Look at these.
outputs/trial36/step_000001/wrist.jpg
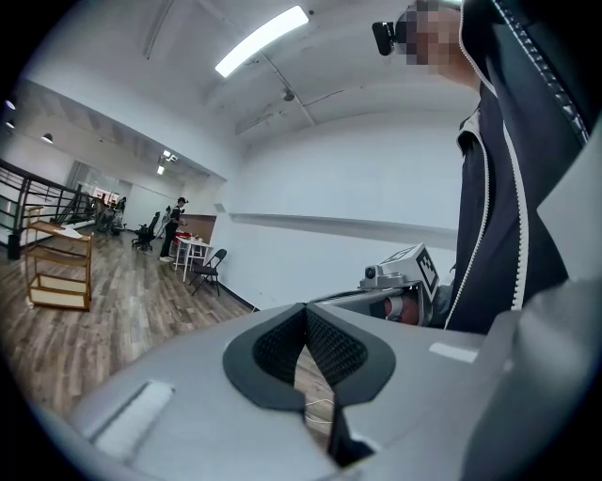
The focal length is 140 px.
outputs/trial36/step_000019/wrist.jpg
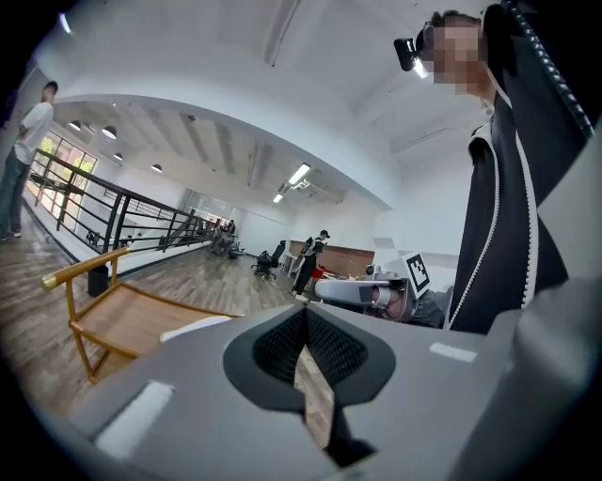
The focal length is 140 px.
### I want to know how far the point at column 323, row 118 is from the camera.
5.3 feet

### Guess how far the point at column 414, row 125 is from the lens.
5.0 feet

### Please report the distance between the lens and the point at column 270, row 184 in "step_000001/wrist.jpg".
7.1 feet

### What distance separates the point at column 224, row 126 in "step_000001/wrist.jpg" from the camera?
7.2 feet

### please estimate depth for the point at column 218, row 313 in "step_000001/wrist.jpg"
5.2 feet

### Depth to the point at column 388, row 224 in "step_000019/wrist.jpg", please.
6.9 feet

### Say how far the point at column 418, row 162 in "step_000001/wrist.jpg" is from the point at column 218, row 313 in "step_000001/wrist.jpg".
9.9 feet

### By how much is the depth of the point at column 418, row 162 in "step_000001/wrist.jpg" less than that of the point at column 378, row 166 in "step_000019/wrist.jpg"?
2.6 feet

